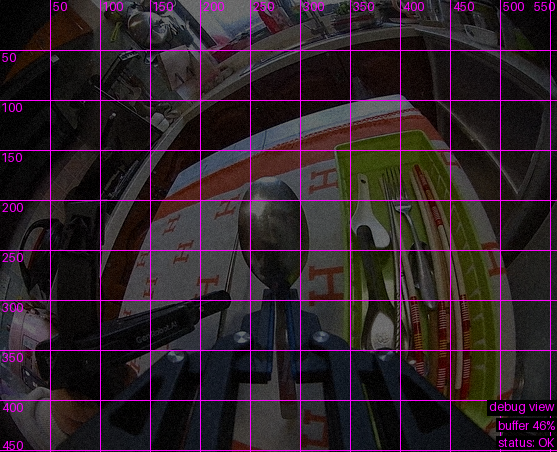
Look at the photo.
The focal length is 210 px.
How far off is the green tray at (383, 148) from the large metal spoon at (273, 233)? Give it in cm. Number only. 20.0
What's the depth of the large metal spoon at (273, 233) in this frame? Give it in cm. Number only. 11.5
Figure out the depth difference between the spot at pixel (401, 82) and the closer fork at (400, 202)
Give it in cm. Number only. 38.1
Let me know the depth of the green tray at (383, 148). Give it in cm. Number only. 22.1
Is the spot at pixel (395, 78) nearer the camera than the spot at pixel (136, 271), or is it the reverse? spot at pixel (136, 271)
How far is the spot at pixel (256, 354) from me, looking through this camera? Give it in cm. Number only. 7.3
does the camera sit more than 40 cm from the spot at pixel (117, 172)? Yes.
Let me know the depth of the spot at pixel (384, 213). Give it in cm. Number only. 21.2
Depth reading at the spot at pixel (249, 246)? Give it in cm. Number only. 11.8
